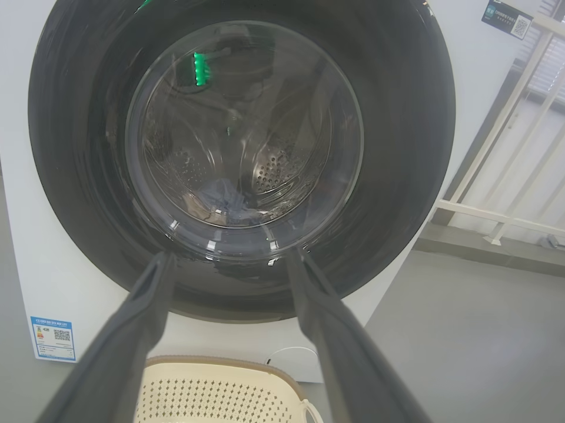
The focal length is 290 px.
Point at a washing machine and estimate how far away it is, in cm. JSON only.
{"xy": [232, 131], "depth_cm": 35.6}
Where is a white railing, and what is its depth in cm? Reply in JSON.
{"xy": [507, 219], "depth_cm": 148.0}
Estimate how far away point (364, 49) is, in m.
0.286
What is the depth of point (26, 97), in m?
0.310
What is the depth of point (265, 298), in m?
0.429
